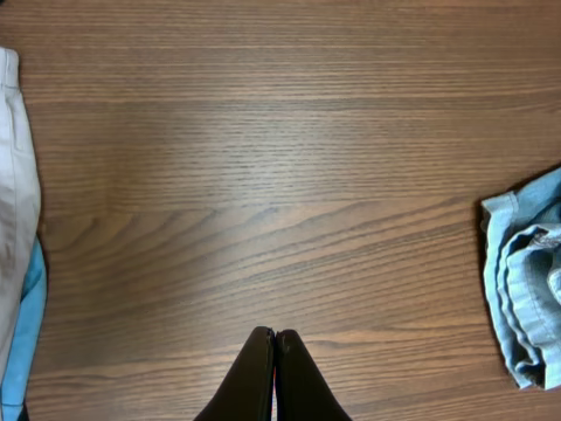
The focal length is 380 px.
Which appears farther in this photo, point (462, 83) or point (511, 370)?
point (511, 370)

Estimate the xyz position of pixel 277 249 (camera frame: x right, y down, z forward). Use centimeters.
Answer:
(-0.3, 3.4, 33.3)

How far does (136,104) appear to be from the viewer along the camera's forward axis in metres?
0.301

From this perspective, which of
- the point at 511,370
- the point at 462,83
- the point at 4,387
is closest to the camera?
the point at 4,387

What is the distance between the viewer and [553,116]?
0.383 meters

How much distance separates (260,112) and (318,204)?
3.69 inches

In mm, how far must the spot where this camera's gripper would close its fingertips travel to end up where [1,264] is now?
240

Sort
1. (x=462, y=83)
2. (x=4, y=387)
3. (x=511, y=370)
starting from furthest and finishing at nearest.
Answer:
(x=511, y=370) → (x=462, y=83) → (x=4, y=387)

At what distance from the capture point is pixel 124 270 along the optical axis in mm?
308

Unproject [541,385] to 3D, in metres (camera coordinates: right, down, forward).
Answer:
(0.265, 0.177, 0.382)

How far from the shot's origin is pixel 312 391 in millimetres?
62

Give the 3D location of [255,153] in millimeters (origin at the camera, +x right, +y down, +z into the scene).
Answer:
(-22, -48, 324)

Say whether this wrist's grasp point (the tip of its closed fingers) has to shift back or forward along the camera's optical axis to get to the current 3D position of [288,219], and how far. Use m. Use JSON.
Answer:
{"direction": "forward", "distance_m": 0.238}

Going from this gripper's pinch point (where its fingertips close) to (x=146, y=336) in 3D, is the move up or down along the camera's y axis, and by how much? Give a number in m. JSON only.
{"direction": "down", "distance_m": 0.071}

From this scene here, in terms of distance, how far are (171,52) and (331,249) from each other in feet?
0.704

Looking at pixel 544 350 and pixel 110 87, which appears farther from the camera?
pixel 544 350

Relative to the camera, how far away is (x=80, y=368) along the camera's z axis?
305mm

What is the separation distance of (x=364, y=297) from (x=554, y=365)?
0.204 meters

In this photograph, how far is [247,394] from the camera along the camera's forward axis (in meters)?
0.061

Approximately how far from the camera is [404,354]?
36.7 cm

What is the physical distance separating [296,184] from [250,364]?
0.267 m

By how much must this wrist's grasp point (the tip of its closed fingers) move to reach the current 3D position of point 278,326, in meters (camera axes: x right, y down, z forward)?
(0.000, 0.070, 0.243)

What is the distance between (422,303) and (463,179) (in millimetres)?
126

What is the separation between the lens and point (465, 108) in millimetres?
362

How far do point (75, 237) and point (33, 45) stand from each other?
0.491 ft

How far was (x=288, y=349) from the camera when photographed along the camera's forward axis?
0.260ft

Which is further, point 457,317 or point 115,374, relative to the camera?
point 457,317
